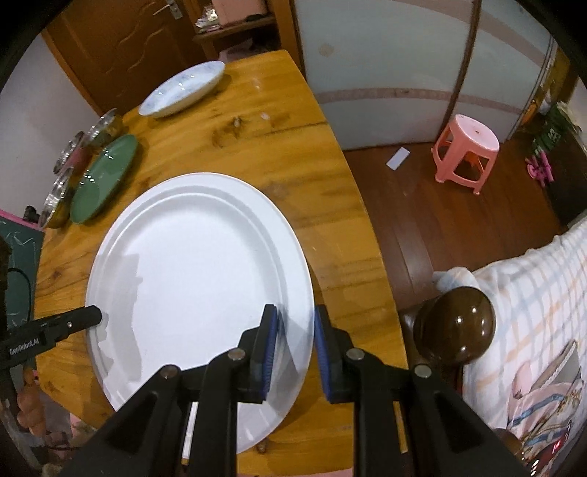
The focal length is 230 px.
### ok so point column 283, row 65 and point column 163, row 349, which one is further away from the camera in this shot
point column 283, row 65

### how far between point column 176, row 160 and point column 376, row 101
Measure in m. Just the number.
0.895

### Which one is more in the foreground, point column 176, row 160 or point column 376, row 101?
point column 176, row 160

